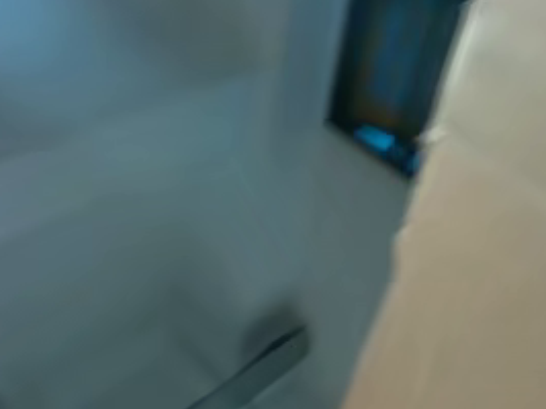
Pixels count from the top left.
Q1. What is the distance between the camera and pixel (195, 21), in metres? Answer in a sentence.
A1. From where the picture was taken, pixel (195, 21) is about 2.299 m away.

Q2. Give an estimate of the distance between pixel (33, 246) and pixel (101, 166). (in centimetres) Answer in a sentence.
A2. Measured in 3D, the distance from pixel (33, 246) to pixel (101, 166) is 38.4 cm.

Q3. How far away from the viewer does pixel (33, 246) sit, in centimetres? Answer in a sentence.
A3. Pixel (33, 246) is at a depth of 248.9 cm.

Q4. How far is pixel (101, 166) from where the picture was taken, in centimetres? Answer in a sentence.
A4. In this image, the depth of pixel (101, 166) is roughly 244.2 cm.

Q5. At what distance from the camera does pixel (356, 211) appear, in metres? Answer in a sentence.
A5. Pixel (356, 211) appears at a camera distance of 3.163 m.

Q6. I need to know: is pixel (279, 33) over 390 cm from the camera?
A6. no

